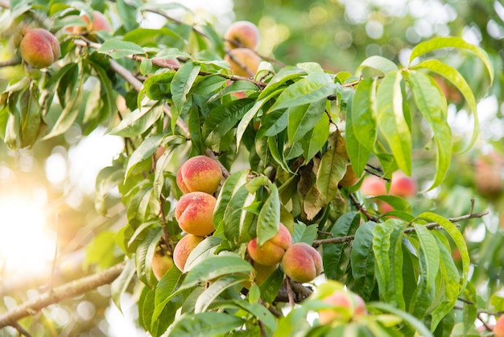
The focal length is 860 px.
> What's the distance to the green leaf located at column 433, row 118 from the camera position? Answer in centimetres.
I'd say 121.3 cm.
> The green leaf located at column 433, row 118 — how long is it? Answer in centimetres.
Maybe 15.3 cm.
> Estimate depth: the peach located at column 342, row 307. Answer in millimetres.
It's about 1053 mm away.
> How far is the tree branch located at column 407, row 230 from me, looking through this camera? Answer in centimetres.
Close to 138.8 cm.
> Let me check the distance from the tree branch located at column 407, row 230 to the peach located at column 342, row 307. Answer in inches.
~14.6 in
